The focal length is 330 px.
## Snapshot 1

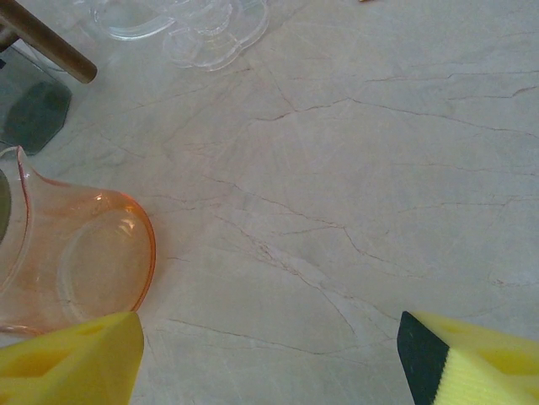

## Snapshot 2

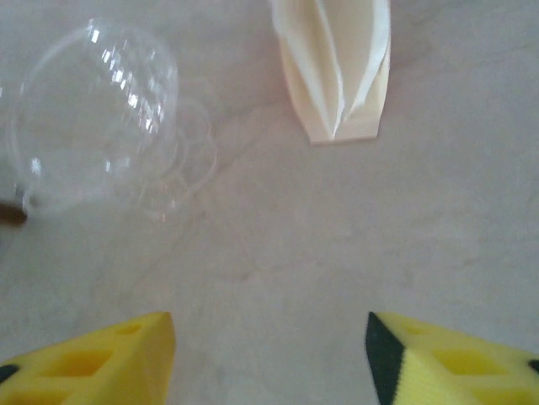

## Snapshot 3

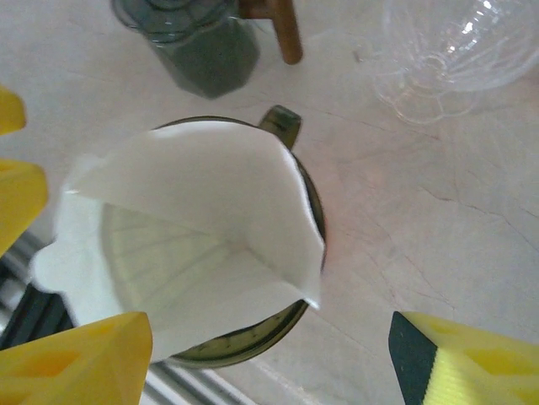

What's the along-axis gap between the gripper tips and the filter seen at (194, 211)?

8.1cm ahead.

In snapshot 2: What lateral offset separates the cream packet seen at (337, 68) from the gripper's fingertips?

It's 3.8cm to the right.

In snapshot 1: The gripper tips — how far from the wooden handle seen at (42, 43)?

approx 28.1cm

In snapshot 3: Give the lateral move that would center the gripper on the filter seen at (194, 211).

Looks like 3.8cm to the left.

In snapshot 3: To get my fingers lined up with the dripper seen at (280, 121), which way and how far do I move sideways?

Best guess: 0.5cm to the right.

